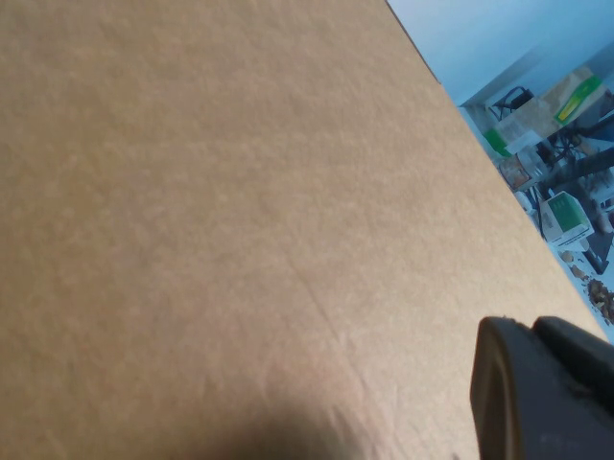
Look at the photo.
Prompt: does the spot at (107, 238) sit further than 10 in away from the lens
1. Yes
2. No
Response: 2

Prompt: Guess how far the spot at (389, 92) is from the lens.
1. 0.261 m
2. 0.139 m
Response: 1

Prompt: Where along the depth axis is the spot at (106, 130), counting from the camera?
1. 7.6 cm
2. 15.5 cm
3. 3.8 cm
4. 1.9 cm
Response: 2

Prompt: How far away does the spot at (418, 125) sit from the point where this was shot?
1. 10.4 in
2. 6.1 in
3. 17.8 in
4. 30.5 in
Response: 1

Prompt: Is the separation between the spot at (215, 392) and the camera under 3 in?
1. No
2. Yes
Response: 1

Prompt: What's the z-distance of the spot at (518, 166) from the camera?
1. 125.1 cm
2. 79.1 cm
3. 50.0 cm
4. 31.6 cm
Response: 1

